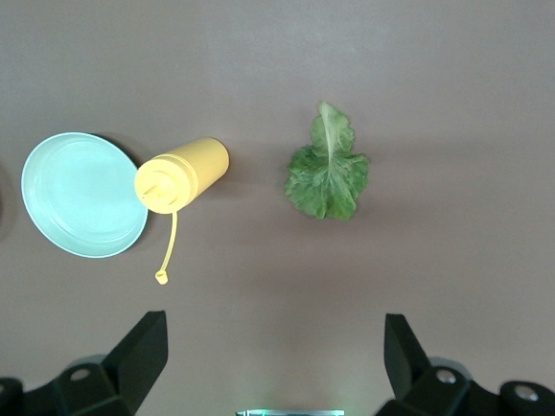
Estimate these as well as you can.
Input: If this photo were flipped left-to-right, would the yellow squeeze bottle at column 174, row 176 appear to the left or right of the lettuce leaf?
Output: Right
Input: If the yellow squeeze bottle at column 174, row 176 were nudged slightly rightward in the image, would it get farther sideways from the lettuce leaf?
Output: No
